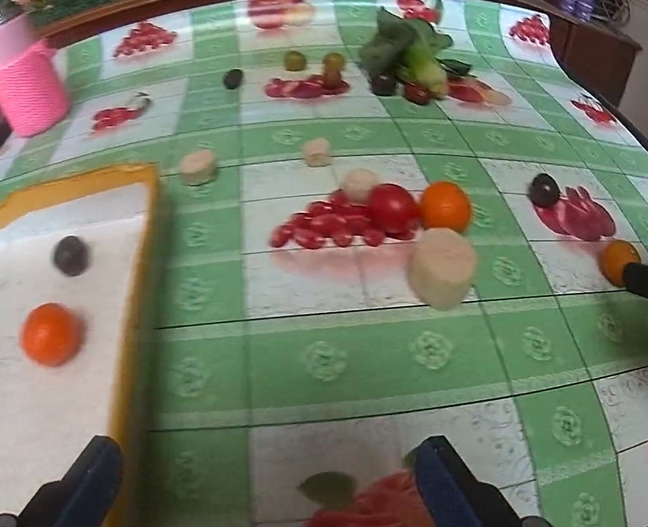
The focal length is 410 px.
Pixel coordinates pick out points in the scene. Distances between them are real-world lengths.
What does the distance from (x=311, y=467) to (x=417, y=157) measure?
24.4 cm

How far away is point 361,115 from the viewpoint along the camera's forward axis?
35.6 centimetres

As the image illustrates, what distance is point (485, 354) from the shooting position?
0.205 m

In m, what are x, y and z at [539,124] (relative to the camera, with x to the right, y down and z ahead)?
(0.233, -0.156, 0.381)

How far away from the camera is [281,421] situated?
0.583ft

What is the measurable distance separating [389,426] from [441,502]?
0.094 meters

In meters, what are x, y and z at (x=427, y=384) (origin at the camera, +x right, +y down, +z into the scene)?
(0.053, 0.058, 0.193)

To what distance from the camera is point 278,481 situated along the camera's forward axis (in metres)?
0.159

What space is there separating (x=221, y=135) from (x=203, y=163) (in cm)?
6.3

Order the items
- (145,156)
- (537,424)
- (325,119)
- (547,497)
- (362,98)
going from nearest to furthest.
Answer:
1. (547,497)
2. (537,424)
3. (145,156)
4. (325,119)
5. (362,98)

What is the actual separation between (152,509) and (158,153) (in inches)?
10.83

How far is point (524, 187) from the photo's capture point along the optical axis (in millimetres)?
302

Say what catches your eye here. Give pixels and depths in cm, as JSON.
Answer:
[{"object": "tray", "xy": [131, 295], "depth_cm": 16.6}]

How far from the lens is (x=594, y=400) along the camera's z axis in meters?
0.187

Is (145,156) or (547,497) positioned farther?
(145,156)

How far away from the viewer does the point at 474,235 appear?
0.858 ft

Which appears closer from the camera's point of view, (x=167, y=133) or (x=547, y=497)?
(x=547, y=497)

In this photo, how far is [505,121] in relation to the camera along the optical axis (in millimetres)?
373
